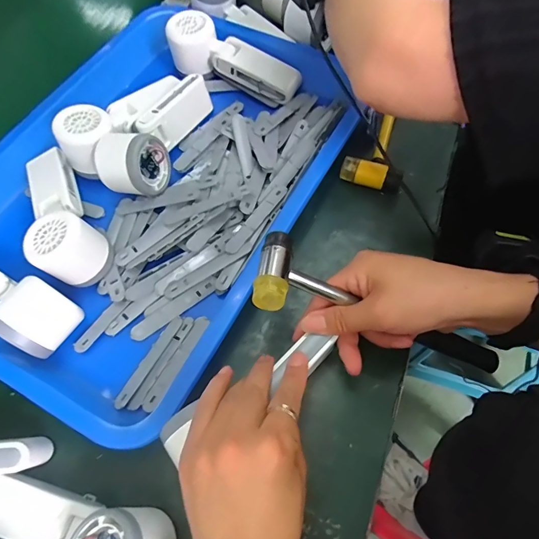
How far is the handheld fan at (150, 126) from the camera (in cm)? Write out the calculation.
Edge pixels: (99, 179), (211, 99)
True size ≈ 14.7 cm
Size in pixels = √((211 − 99)² + (179 − 99)²) = 138 px
Focal length ≈ 370 px
Distance = focal length × true size ÷ size in pixels = 370 × 14.7 ÷ 138 = 39.4 cm
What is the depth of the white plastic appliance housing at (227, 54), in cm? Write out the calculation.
Edge pixels: (165, 25), (288, 101)
True size ≈ 17.6 cm
Size in pixels = √((288 − 165)² + (101 − 25)²) = 145 px
Distance = focal length × true size ÷ size in pixels = 370 × 17.6 ÷ 145 = 44.9 cm
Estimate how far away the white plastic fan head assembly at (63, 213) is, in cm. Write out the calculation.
Edge pixels: (28, 162), (90, 286)
True size ≈ 13.8 cm
Size in pixels = √((90 − 28)² + (286 − 162)²) = 139 px
Distance = focal length × true size ÷ size in pixels = 370 × 13.8 ÷ 139 = 36.7 cm
